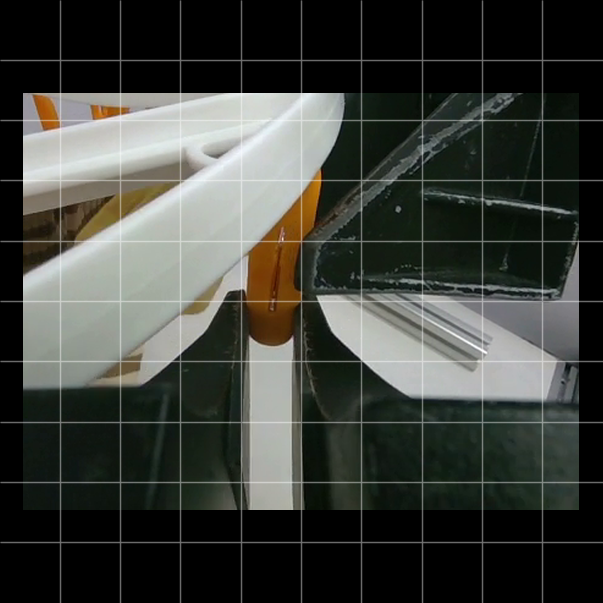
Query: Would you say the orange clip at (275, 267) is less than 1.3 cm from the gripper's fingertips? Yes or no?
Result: no
